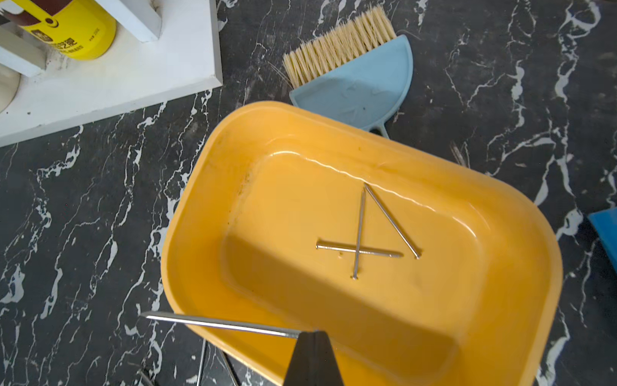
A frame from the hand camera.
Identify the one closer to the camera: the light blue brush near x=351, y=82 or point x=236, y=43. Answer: The light blue brush near x=351, y=82 is closest.
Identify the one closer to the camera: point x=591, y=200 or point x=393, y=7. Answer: Point x=591, y=200 is closest.
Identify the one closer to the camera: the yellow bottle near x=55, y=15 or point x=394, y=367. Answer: Point x=394, y=367 is closest.
